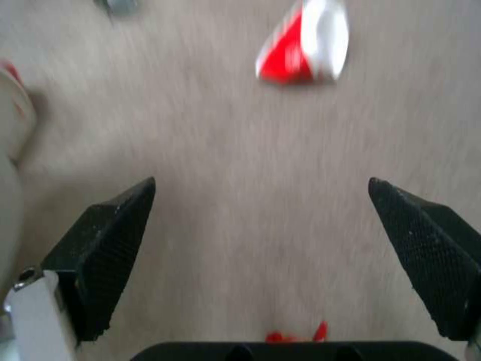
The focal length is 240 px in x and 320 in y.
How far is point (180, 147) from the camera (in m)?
0.26
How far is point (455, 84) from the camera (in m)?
0.26
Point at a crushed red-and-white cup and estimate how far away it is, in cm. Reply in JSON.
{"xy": [305, 45], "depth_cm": 28.5}
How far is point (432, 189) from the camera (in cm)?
21.9
